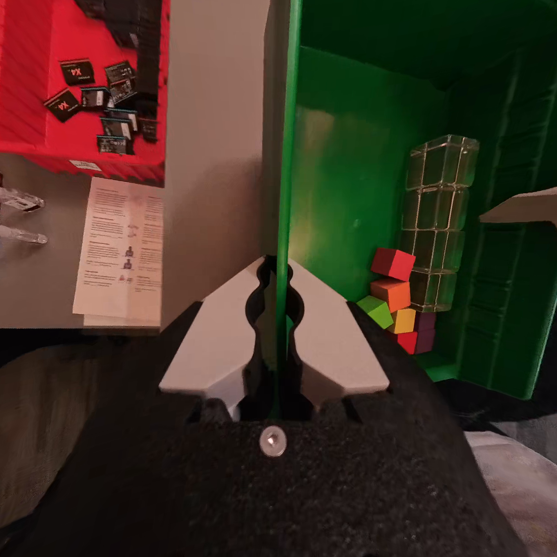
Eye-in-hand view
(1) Do you think pixel column 161, row 399 or pixel column 166, row 255 is closer to the camera?
Solution: Pixel column 161, row 399, by the look of it.
(2) Given 4 inches, is pixel column 497, row 361 nearer the camera than that?
Solution: No
(3) Determine the distance from pixel column 121, row 295 to pixel column 82, row 225.
Solution: Roughly 6.3 inches.
(4) Could you check if pixel column 82, row 225 is closer to the camera than 36 inches?
Solution: Yes
(5) What's the range from the camera to pixel column 424, row 119?
Solution: About 8.8 inches.
(6) Depth of pixel column 428, row 402 from the viewer?
Solution: Roughly 2.4 inches from the viewpoint.
(7) how far is it pixel column 428, row 402 to pixel column 166, row 255
Solution: I get 9.5 inches.
